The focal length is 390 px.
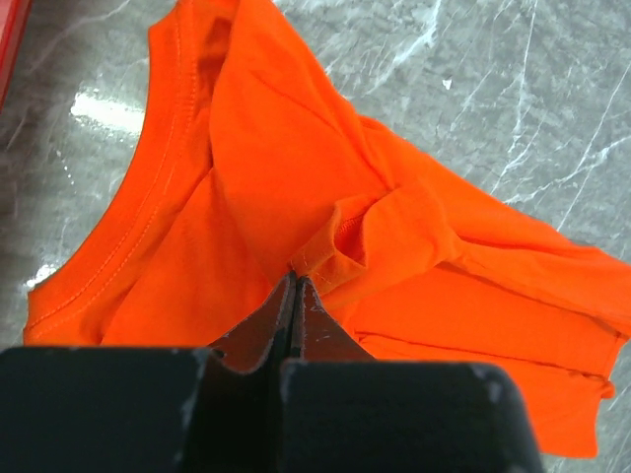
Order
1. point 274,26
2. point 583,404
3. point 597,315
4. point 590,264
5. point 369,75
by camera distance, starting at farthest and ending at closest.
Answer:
point 583,404 → point 597,315 → point 590,264 → point 369,75 → point 274,26

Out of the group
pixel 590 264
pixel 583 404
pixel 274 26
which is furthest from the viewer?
pixel 583 404

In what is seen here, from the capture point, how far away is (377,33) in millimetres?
290

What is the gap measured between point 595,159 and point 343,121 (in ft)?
1.146

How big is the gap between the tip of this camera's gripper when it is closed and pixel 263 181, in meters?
0.091

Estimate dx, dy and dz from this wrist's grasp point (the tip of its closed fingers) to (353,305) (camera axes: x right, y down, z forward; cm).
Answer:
(3.7, 3.5, 15.5)

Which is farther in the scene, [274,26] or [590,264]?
[590,264]

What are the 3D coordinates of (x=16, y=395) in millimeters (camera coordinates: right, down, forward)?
(-24, 13, 31)

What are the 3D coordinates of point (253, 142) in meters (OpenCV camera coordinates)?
(-0.034, -0.055, 0.219)

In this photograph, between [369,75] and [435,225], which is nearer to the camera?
[435,225]

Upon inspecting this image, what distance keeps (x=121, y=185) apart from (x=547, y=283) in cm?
38.7

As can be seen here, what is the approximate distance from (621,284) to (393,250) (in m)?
0.345

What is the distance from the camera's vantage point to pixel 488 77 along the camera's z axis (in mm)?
340

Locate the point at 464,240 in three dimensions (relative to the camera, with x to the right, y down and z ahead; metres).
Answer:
(0.129, 0.002, 0.330)

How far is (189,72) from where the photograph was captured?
233 millimetres

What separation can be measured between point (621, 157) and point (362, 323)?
37.1 cm

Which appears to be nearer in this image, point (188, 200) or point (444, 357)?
point (188, 200)

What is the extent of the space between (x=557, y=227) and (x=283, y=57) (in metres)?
0.351

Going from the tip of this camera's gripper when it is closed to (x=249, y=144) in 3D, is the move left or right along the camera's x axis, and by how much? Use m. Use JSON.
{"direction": "left", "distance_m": 0.030}

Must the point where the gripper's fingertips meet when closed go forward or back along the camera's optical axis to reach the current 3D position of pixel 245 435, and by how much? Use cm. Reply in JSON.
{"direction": "back", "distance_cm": 9.2}

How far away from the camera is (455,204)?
0.316 metres

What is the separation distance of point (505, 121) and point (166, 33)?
296 millimetres

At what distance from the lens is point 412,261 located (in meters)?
0.250

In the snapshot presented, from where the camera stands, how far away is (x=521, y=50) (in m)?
0.352

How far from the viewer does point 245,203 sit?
0.718ft

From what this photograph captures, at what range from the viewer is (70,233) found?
9.06 inches

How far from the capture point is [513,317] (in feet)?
1.293
